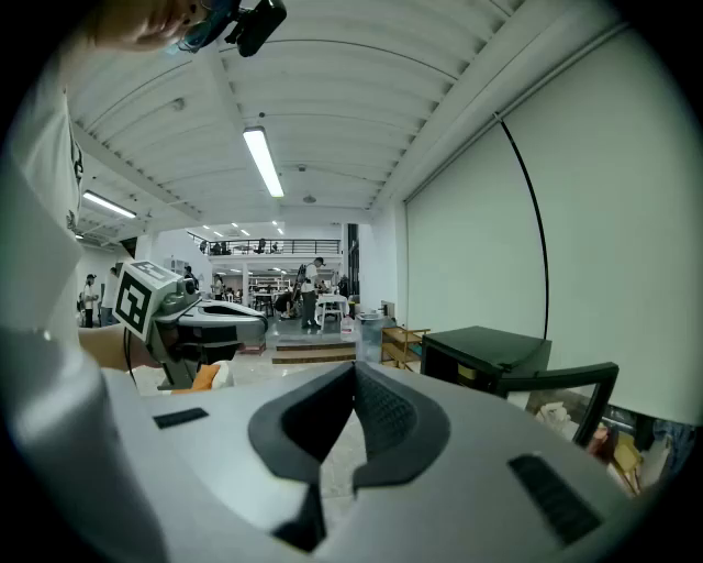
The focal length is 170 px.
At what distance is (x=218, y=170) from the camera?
177.3 cm

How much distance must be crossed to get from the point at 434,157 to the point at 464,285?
1402mm

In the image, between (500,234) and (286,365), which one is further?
(286,365)

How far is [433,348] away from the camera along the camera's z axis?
635mm

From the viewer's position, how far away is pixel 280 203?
310.3 centimetres

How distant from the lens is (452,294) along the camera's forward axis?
1.614 meters

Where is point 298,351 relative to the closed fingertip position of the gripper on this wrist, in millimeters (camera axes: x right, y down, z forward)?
(-1076, 1273, 2823)

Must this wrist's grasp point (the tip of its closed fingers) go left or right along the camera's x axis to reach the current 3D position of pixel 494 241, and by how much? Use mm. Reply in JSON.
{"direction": "right", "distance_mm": 1133}

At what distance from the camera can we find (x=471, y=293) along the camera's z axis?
1.355 m

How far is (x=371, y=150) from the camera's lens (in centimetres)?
180.4

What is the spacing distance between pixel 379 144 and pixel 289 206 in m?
2.304

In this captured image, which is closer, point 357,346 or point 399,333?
point 399,333

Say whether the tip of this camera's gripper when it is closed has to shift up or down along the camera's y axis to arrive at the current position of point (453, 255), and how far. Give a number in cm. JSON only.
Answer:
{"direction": "up", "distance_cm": 32.3}

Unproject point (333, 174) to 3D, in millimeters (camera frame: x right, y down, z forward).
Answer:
(-337, -1646, 2286)

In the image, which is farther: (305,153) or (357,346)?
(357,346)

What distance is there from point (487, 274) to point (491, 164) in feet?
3.106

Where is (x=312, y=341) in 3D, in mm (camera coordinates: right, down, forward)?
(-866, 1213, 3198)

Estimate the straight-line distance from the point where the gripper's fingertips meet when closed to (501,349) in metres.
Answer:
0.613

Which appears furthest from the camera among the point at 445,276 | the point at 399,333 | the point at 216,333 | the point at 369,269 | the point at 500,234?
the point at 369,269

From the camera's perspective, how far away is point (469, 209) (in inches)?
51.72

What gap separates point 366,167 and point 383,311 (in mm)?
2254

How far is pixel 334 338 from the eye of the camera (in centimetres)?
339.3

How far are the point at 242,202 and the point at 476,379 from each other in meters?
4.119

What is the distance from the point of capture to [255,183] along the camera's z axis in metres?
2.278

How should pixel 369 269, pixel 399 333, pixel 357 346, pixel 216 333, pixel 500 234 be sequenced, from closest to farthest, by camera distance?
pixel 216 333, pixel 500 234, pixel 399 333, pixel 357 346, pixel 369 269

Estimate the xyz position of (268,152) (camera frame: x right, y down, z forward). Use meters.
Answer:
(-0.868, -1.293, 1.305)

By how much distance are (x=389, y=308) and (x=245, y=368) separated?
2.584m
